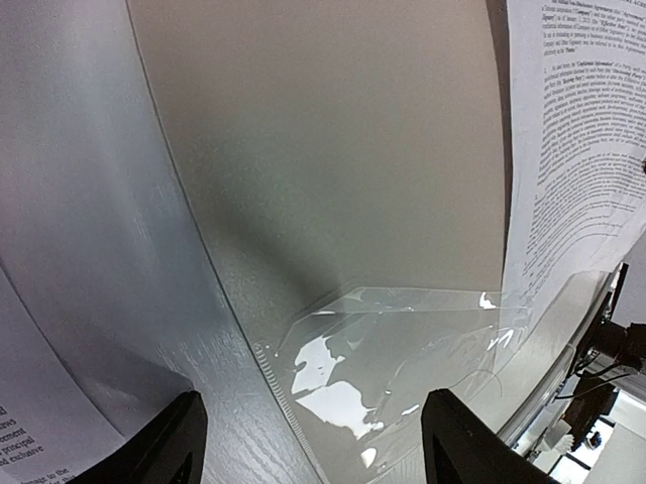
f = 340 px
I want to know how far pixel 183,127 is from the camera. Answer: 7.2 centimetres
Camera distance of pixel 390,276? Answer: 12.3 centimetres
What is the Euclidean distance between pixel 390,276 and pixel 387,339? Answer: 3.0 centimetres
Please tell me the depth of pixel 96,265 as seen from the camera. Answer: 7.0 centimetres
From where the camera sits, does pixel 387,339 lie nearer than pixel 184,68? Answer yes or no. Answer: no
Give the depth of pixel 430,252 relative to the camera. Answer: 13.2 centimetres
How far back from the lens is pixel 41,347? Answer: 6.6 centimetres
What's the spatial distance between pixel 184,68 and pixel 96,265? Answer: 5.0 centimetres
